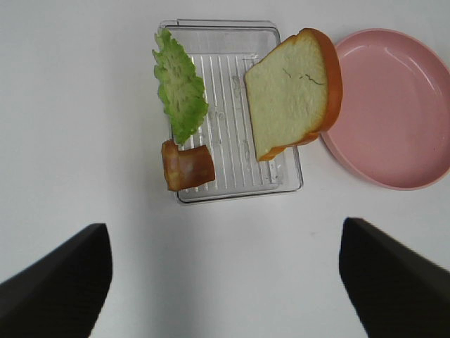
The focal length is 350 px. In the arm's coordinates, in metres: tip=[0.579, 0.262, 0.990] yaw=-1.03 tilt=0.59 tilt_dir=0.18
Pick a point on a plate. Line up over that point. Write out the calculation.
Plate: pixel (389, 134)
Spot straight below the gripper: (162, 225)
Offset right in the picture ≈ 0.286 m
Offset up in the picture ≈ 0.120 m
Picture right, in the arm's axes = (cos(yaw), sin(yaw)) = (cos(-1.03), sin(-1.03)) = (0.515, -0.857)
Picture up, in the arm's axes = (-sin(yaw), cos(yaw)) = (0.857, 0.515)
Move = offset right · picture right + offset up · picture up = 0.286 · (0.515, -0.857) + 0.120 · (0.857, 0.515) = (0.250, -0.183) m
New position = tip + move = (0.579, 0.262) + (0.250, -0.183) = (0.829, 0.079) m
Distance to move = √(0.250² + (-0.183)²) = 0.310 m
Lined up before the move (within 0.02 m)? 0.310 ≥ 0.02, so no
